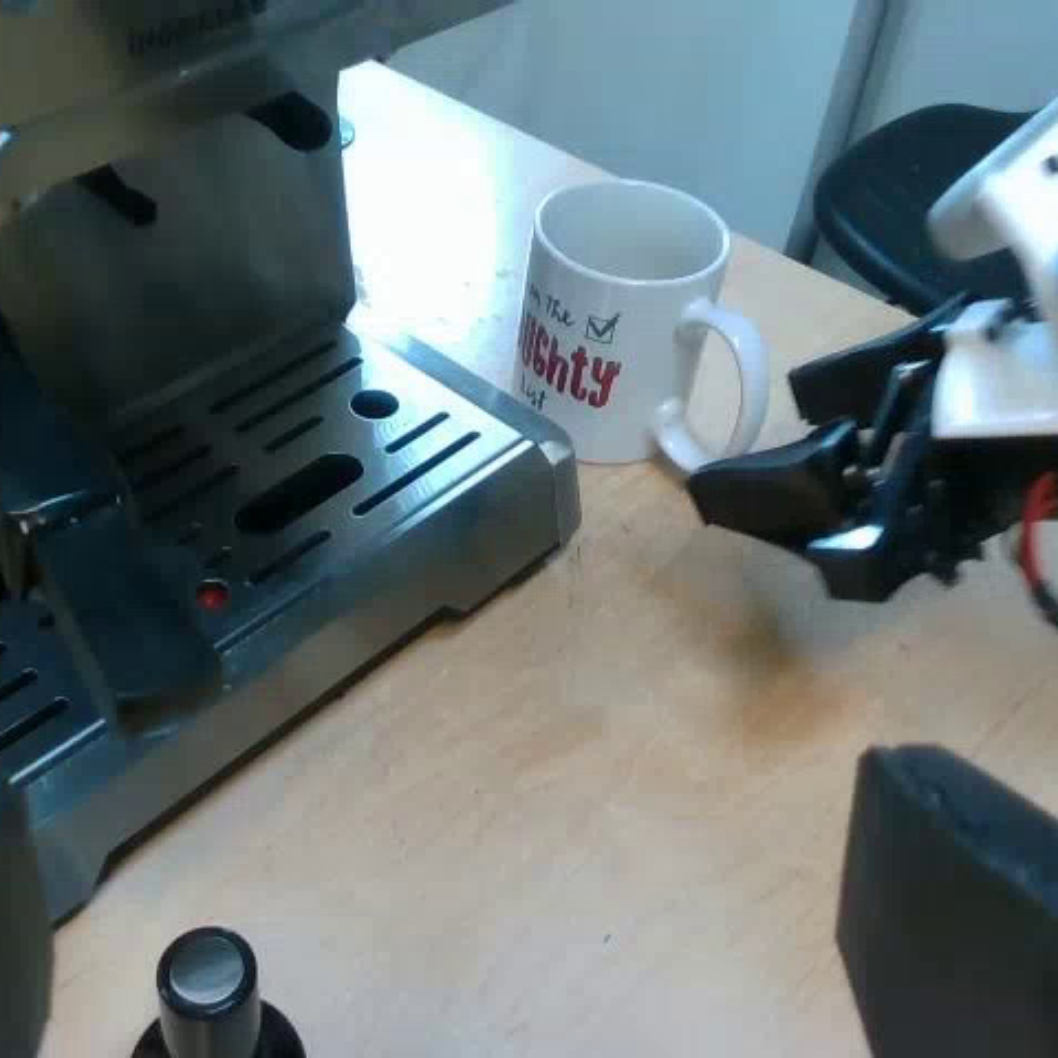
How far away does the black knob sit from the point where this was shot? Reply in plain English.
Looking through the camera, the black knob is about 12.8 inches away.
To pick up the white mug, how wide is it across? Reply in plain English.
The white mug is roughly 3.8 inches across.
